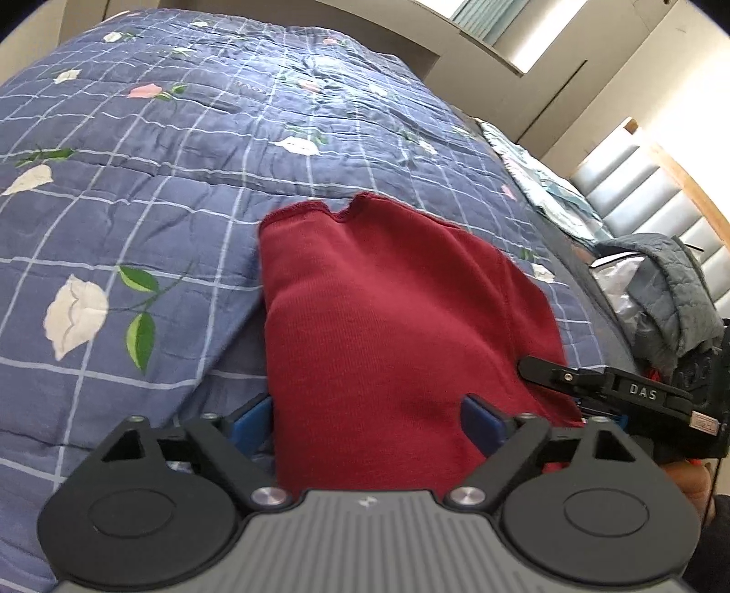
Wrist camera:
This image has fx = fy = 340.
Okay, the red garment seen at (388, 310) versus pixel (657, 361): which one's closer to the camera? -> The red garment seen at (388, 310).
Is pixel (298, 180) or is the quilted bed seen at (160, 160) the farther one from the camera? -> Pixel (298, 180).
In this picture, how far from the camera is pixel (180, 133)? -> Around 26.6 centimetres.
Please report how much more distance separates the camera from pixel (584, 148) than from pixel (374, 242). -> Around 137.5 centimetres.
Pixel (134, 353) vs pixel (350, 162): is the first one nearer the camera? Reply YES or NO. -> YES.
